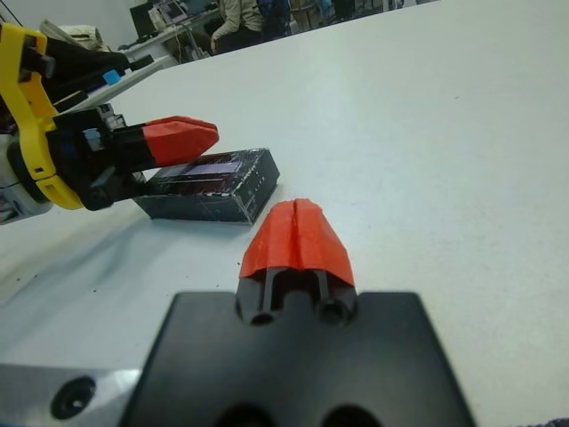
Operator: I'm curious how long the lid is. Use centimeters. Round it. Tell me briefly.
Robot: Probably 12 cm.
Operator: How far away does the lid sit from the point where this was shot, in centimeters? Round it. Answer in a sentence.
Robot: It's 19 cm away.
